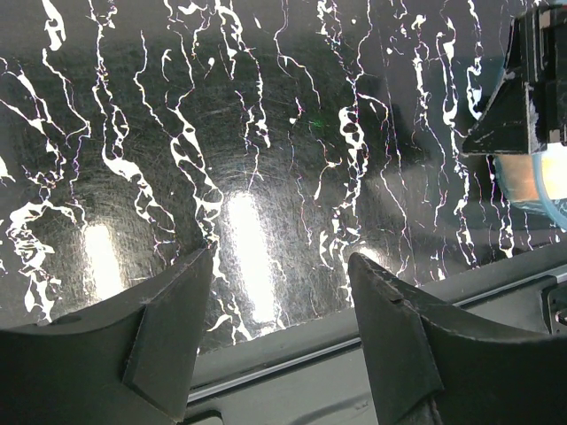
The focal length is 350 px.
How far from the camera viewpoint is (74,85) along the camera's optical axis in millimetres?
276

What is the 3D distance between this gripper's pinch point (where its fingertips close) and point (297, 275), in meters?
0.191

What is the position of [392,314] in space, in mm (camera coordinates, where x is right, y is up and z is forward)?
(30, -28, 96)

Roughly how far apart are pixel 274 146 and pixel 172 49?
122 mm

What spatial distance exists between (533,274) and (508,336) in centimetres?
47.4

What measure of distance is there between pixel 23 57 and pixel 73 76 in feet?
0.116

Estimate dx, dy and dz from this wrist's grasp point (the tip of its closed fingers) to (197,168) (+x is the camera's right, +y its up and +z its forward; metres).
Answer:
(-0.076, 0.061, 0.157)

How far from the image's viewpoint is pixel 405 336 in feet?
0.282

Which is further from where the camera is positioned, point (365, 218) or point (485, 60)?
point (485, 60)

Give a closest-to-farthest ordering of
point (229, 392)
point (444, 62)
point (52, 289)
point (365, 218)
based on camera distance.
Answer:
1. point (52, 289)
2. point (229, 392)
3. point (365, 218)
4. point (444, 62)

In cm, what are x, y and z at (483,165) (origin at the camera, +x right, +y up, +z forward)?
(23.5, 6.0, 40.5)

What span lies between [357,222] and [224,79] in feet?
0.620

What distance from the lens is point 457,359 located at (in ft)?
0.198

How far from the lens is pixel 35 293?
269 millimetres

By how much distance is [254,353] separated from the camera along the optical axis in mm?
326

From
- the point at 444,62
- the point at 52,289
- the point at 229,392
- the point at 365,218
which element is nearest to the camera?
the point at 52,289

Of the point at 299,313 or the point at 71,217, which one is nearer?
the point at 71,217

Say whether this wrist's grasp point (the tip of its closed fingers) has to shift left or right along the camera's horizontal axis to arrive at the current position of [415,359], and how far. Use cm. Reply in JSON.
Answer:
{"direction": "right", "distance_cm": 3.2}

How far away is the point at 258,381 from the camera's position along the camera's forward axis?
0.325 metres

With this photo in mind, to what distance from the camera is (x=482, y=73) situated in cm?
40.3

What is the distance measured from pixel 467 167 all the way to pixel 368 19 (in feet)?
0.651

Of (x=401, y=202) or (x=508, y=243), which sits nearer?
(x=401, y=202)

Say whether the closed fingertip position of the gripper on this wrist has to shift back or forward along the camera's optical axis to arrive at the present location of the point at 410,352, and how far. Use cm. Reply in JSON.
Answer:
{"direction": "back", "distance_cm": 6.7}

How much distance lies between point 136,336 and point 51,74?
11.17 inches

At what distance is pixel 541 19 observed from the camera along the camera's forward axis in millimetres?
234

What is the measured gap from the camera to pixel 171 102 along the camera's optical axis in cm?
29.9

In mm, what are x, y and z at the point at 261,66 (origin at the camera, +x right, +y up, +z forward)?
(-22, 140, 322)
